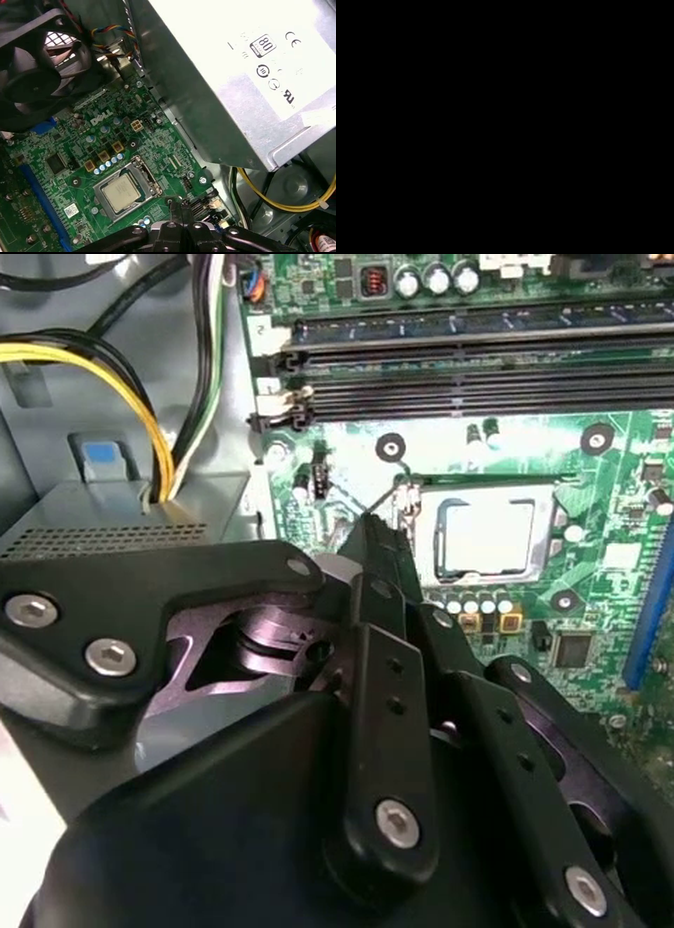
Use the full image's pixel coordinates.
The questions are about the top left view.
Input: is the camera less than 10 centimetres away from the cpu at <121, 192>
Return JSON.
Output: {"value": false}
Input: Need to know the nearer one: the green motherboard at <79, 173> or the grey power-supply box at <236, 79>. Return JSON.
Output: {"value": "grey power-supply box"}
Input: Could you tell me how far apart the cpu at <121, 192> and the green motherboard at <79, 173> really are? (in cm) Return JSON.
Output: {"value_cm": 5.2}
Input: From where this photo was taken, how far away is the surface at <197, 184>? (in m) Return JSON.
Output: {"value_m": 0.231}
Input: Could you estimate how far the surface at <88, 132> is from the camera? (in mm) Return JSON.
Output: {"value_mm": 237}
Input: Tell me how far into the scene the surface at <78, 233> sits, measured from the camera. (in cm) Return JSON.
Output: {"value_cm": 22.1}
